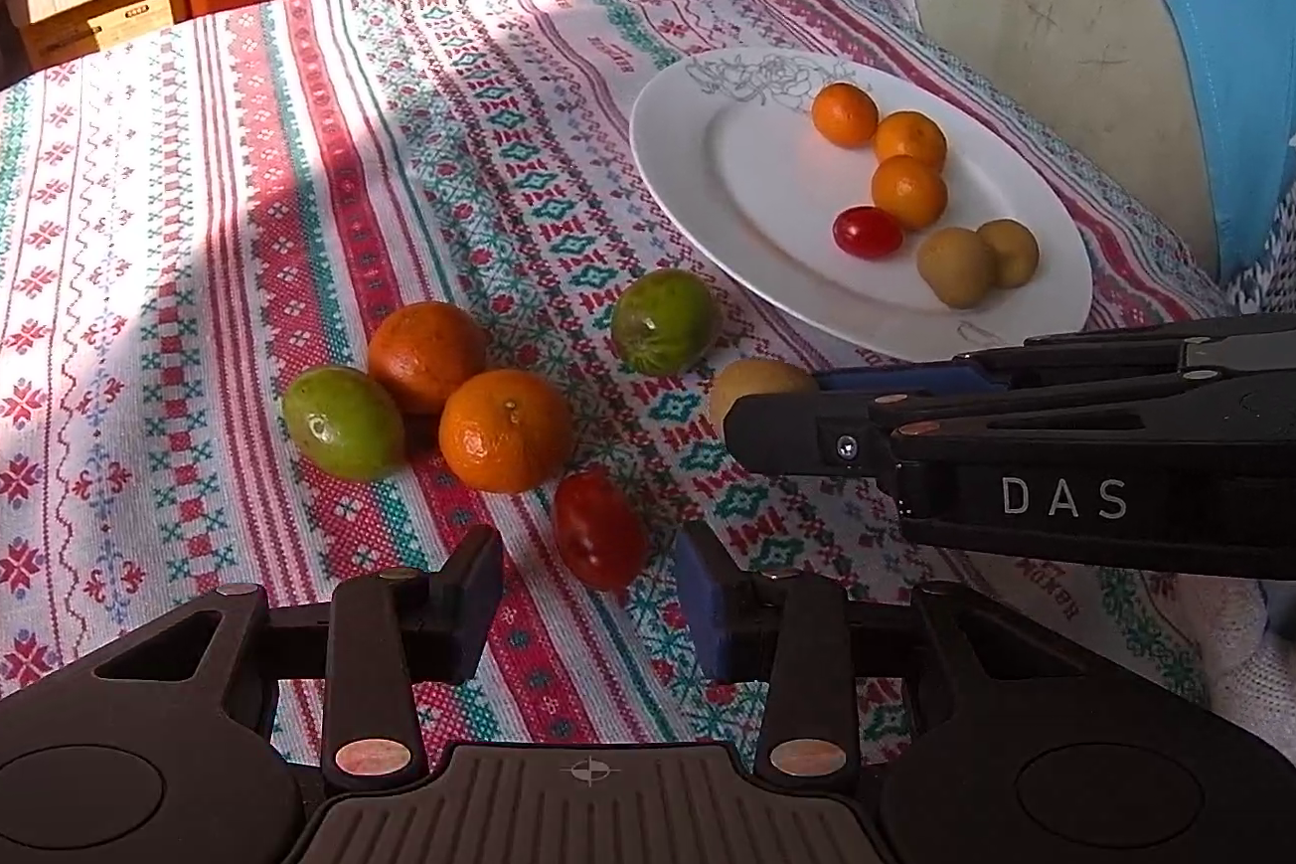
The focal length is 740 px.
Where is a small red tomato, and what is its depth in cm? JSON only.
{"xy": [599, 535], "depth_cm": 16.7}
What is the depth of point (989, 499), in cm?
11.2
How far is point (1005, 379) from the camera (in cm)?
16.1
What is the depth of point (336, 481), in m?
0.18
